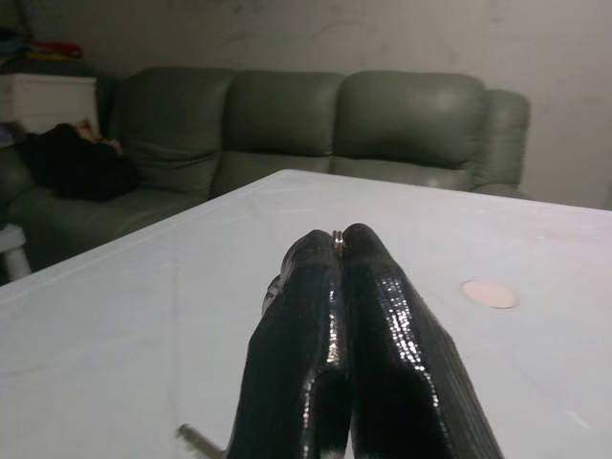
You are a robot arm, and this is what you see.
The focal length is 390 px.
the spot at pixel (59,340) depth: 10.3 inches
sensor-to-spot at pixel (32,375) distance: 9.0 inches
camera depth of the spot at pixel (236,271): 14.6 inches
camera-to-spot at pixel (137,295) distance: 12.6 inches
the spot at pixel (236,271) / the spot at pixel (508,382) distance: 9.3 inches
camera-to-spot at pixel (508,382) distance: 9.6 inches
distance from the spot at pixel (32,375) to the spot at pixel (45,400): 1.0 inches
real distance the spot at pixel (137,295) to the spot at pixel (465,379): 12.1 inches
